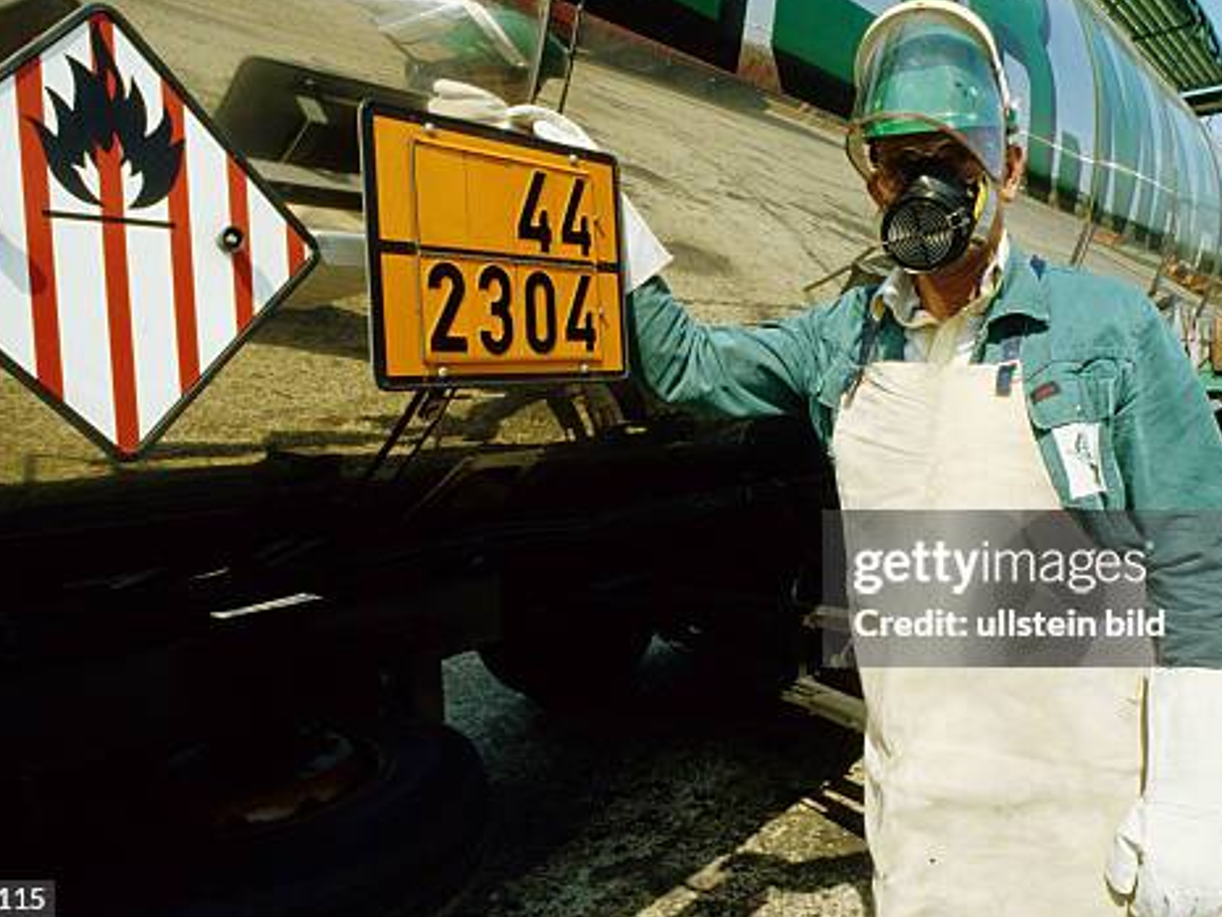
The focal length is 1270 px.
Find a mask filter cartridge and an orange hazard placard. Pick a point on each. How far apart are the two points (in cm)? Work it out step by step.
Mask filter cartridge: pixel (931, 224), depth ≈ 150.1 cm
Orange hazard placard: pixel (490, 256), depth ≈ 143.3 cm
Gap across the image ≈ 51.5 cm
Depth gap = 150.1 - 143.3 = 6.8 cm
Straight-line distance = sqrt(gap across the image^2 + depth gap^2) = sqrt(51.5^2 + 6.8^2) = 51.9 cm
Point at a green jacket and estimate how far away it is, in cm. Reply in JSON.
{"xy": [1060, 387], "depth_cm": 149.7}
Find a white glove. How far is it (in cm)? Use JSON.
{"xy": [553, 132], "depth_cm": 155.6}
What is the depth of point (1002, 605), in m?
1.544
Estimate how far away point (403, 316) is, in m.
1.344
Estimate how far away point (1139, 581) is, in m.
1.525
